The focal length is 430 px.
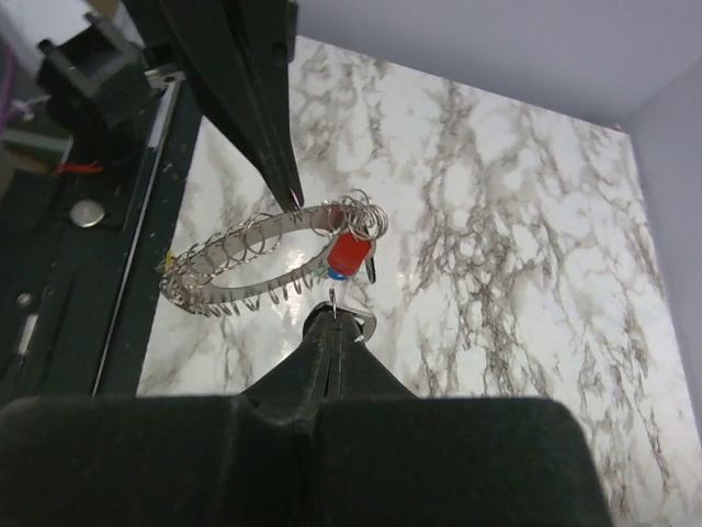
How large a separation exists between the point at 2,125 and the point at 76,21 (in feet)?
0.59

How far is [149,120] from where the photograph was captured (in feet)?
1.62

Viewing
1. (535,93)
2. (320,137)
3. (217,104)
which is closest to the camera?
(217,104)

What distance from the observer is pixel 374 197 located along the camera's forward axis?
0.56m

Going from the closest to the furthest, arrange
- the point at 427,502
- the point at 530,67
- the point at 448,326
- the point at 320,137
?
the point at 427,502
the point at 448,326
the point at 320,137
the point at 530,67

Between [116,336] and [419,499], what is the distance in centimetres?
45.6

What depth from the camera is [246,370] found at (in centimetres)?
43.8

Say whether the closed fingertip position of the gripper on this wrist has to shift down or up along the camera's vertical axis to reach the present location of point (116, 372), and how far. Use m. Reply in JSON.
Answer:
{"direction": "down", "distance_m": 0.082}

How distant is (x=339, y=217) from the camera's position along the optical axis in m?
0.25

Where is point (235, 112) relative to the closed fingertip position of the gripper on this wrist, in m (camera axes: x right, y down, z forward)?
(-0.046, -0.087, 0.040)

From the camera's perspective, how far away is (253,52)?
6.93 inches

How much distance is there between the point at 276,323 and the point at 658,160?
0.69 meters

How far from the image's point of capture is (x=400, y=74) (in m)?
0.65

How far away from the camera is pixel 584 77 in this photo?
2.332 feet

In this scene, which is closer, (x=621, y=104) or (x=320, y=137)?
(x=320, y=137)

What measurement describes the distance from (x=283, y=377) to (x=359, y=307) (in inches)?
16.12

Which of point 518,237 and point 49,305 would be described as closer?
point 49,305

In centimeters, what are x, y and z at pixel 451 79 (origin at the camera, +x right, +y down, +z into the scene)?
(16.4, -31.4, 72.3)

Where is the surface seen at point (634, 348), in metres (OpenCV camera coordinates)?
(0.393, 0.116, 0.597)

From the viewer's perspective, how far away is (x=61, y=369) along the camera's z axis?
392 millimetres

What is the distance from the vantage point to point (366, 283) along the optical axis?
51.3 centimetres

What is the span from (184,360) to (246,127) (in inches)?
11.87

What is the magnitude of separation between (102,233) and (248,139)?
12.71 inches

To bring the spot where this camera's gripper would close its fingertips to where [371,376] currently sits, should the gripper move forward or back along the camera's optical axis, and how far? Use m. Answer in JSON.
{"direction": "back", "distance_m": 0.059}

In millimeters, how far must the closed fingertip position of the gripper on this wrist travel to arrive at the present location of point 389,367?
351

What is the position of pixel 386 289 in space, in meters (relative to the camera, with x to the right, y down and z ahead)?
(0.039, 0.028, 0.517)
